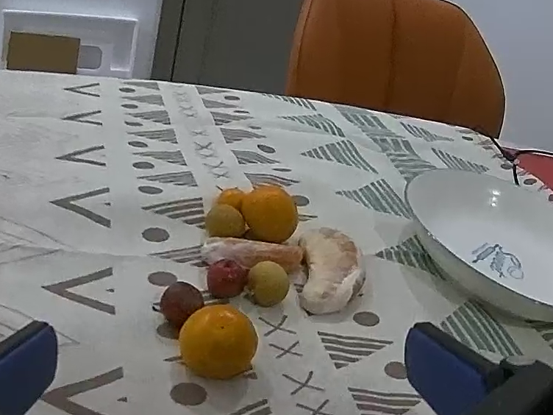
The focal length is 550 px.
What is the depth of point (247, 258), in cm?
35.1
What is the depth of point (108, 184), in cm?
41.3
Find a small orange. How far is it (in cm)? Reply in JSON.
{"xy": [220, 341], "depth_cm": 26.5}
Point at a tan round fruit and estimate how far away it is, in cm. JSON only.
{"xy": [268, 285], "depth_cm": 33.0}
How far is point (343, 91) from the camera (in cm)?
92.3
